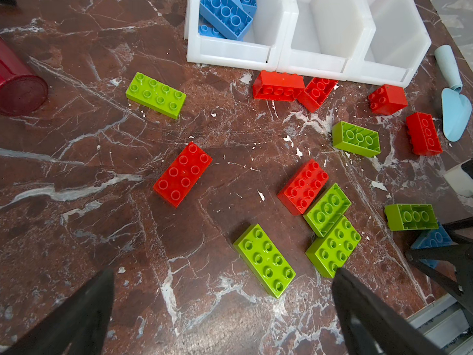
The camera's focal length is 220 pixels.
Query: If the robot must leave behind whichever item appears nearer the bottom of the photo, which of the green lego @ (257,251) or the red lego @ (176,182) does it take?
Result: The red lego
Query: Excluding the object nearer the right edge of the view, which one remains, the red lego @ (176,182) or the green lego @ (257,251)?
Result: The red lego
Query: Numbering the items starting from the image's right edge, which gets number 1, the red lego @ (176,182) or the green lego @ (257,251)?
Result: The green lego
